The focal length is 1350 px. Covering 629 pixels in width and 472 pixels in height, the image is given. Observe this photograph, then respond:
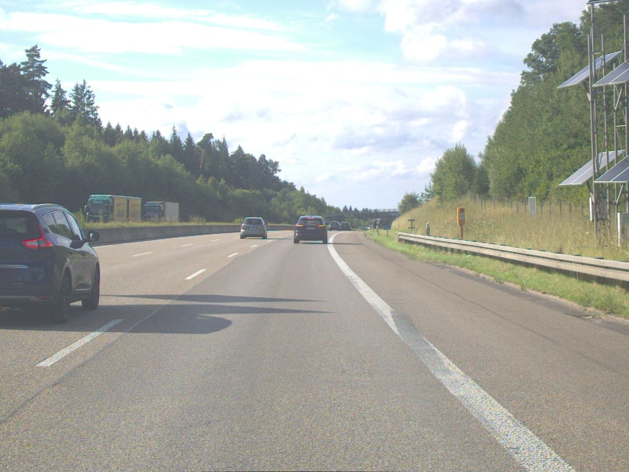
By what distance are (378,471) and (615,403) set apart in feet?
12.3

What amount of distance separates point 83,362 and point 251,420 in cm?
426

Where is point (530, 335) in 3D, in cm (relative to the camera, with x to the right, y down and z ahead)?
(281, 128, 1760)

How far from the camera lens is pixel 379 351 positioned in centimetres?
1527

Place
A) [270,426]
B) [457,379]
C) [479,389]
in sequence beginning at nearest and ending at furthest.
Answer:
[270,426]
[479,389]
[457,379]

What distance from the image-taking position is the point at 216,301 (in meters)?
23.6

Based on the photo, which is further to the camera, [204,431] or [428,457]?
[204,431]

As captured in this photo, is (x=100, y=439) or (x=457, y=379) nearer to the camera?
(x=100, y=439)

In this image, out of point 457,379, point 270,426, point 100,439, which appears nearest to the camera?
point 100,439

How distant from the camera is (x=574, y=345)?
1618 centimetres

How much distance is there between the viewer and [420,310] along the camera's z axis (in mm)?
21866

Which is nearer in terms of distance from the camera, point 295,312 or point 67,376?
point 67,376

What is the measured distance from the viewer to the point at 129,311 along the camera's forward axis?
2103 cm

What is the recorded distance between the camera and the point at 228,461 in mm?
8470

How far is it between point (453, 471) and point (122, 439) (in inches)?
95.9

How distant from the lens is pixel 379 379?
1273 centimetres

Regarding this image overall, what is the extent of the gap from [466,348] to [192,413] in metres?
5.88

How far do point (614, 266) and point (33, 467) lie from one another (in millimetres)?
16938

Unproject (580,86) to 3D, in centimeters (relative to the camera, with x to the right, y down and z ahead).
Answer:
(687, -382, 3488)

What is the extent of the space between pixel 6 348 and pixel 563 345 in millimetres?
6561

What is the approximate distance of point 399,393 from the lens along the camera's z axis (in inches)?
462

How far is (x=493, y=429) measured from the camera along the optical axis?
9.78m

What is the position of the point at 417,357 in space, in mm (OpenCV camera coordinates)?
(1106, 1301, 14551)
